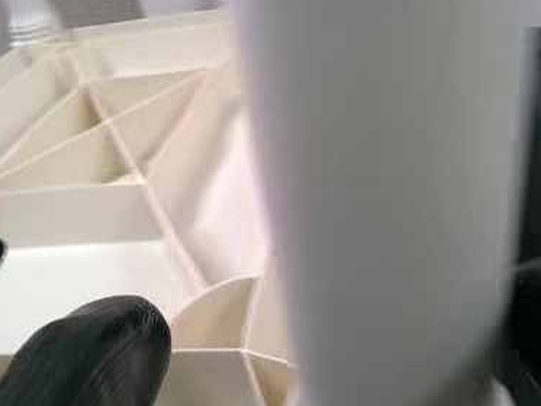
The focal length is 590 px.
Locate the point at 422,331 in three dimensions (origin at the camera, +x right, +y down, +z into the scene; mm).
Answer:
(19, 16, 70)

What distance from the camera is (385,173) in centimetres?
6.1

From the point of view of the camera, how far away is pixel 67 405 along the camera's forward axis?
6.3cm

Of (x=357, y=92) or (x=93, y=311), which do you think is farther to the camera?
(x=93, y=311)

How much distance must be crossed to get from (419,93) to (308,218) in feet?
0.060

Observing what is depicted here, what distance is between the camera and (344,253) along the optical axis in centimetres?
6.7

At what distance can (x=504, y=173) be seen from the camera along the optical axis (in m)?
0.065

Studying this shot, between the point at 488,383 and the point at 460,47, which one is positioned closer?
the point at 460,47

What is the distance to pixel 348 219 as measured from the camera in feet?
0.213

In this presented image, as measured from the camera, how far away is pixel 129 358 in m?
0.075

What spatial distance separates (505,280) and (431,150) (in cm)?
2.6

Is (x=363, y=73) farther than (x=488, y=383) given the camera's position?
No

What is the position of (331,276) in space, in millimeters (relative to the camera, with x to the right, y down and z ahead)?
(7, 9, 69)

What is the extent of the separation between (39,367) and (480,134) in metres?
0.057

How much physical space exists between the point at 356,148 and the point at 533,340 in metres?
0.043

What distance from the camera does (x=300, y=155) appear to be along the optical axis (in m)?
0.064

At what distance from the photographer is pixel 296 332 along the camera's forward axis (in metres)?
0.080

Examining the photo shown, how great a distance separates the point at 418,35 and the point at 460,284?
0.029 metres

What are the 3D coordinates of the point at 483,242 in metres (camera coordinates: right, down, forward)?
(0.025, 0.005, 0.067)

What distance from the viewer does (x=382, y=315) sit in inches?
2.72

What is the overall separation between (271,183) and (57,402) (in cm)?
3.4
